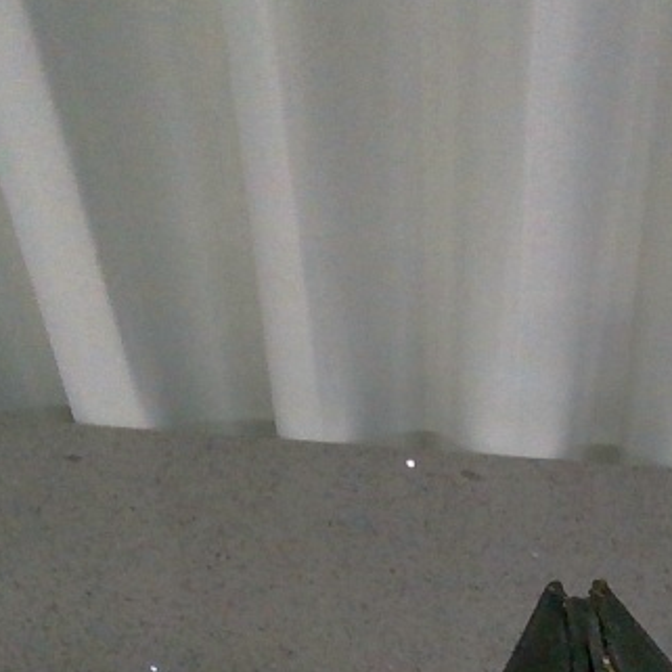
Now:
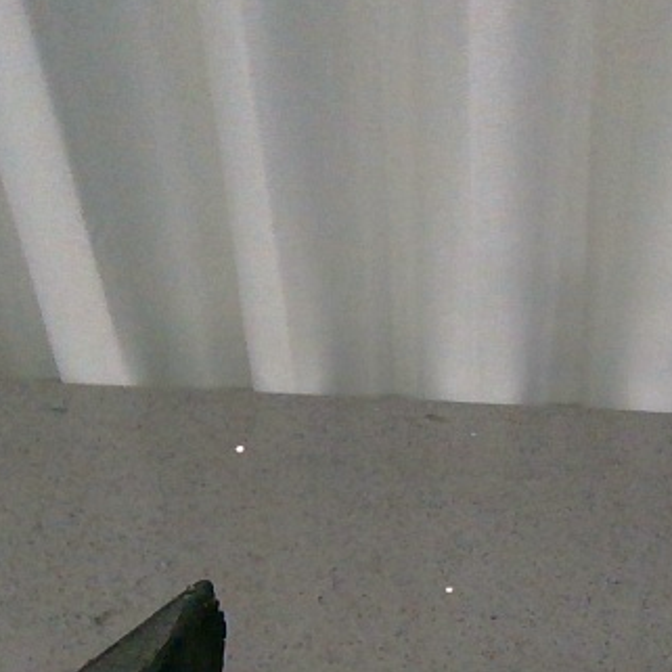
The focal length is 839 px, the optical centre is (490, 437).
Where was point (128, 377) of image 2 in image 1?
[145, 419]
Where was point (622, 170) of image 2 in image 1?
out of view
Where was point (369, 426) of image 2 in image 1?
[401, 483]
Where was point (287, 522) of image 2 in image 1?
[319, 606]
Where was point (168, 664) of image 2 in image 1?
on the gripper
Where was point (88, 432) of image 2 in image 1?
[104, 486]
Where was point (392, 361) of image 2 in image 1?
[425, 407]
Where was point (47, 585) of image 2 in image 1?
out of view
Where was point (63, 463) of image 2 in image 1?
[78, 527]
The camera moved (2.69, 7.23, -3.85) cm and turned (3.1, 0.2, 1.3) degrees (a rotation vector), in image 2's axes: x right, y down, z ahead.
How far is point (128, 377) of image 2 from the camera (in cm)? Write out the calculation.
In image 1: (145, 419)
Lens distortion: small
With the camera's turn undone = (145, 419) rotated by (-3.1, -0.2, -1.3) degrees = (142, 472)
Shift in y = 472 - 377 = 95 px
Pixels from centre = 472 - 437 = 35 px
Depth = (focal length · move down - pixels from centre · move ahead) / shift = (839 · 7.23 - 35 · (-3.85)) / 95 = (6065.97 - (-134.75)) / 95 = 6200.72 / 95 = 65.3 cm
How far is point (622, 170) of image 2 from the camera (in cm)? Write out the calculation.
In image 1: out of view, so can't triangulate
Depth ≈ 56.2 cm
